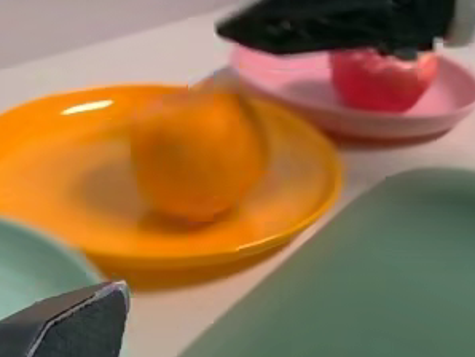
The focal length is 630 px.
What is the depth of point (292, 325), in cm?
26.0
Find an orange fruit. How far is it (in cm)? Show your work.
Location: (200, 158)
Opposite edges: (136, 176), (262, 134)
Apparent size = √((262 − 136)² + (176 − 134)²) = 133 px
Actual size ≈ 6.2 cm
Depth = focal length × actual size / apparent size = 630 × 6.2 / 133 = 29.4 cm
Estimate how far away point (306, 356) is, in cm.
24.6
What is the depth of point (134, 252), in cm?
26.3
